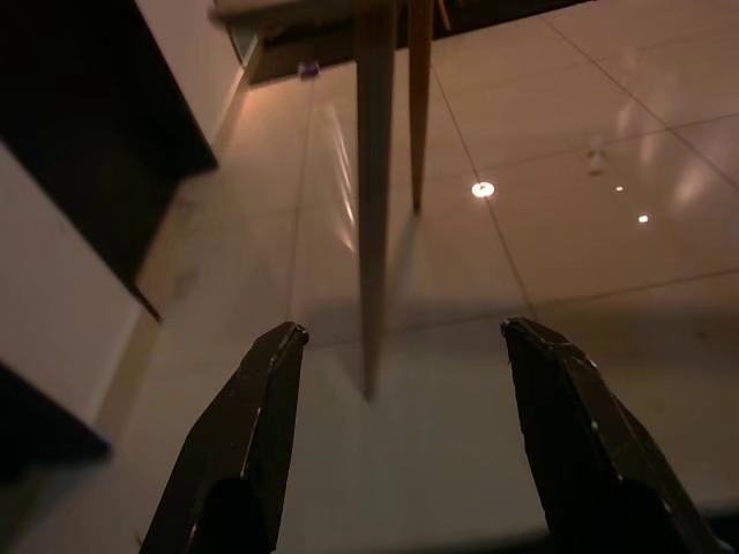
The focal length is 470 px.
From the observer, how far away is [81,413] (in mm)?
877

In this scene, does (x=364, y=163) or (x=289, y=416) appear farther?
(x=364, y=163)

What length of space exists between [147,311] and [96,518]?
461 mm

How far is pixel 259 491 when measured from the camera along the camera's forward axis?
0.070 meters

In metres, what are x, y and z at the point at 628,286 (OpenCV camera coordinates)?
(0.502, 0.022, 0.923)

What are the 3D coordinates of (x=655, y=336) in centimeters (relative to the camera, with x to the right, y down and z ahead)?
(50.9, 11.0, 84.6)

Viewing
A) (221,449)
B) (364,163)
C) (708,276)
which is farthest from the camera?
(708,276)

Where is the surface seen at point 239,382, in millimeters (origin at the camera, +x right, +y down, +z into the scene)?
(-24, 19, 81)

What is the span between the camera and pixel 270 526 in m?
0.073

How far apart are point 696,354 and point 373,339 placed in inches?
22.31

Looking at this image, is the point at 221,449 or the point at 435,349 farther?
the point at 435,349

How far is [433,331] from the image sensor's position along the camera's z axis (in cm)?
96.1

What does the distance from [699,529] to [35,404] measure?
99.1 centimetres

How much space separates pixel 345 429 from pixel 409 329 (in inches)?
9.73

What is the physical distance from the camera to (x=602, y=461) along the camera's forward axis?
0.221 ft

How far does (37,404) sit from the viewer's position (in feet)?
2.631

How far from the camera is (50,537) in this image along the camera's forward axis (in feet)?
2.663

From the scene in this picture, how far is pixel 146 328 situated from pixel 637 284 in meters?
1.076

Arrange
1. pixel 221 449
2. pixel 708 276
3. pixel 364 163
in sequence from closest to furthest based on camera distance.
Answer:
pixel 221 449 < pixel 364 163 < pixel 708 276

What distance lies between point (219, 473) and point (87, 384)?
1016 millimetres

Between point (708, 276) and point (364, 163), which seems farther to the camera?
point (708, 276)

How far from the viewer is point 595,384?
0.079 metres

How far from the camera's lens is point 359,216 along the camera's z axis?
0.681 m
